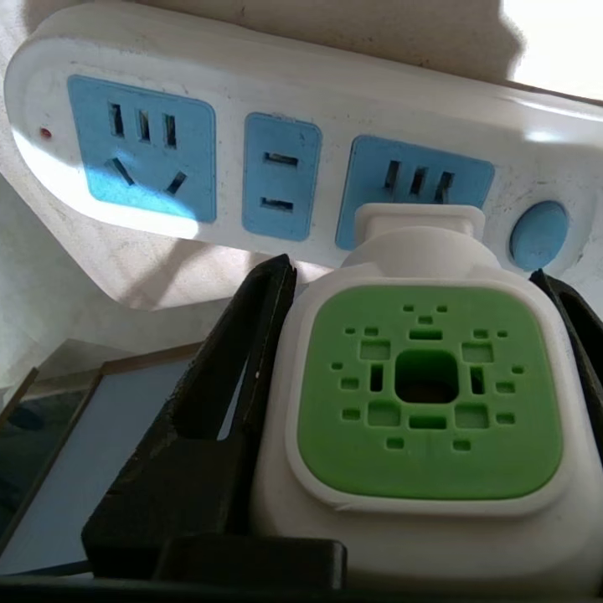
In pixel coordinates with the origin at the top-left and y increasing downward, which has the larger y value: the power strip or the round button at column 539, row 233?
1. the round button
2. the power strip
1.
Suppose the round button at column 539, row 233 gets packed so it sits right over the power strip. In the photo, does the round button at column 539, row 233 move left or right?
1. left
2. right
1.
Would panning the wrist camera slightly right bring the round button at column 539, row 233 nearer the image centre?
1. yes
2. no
1.
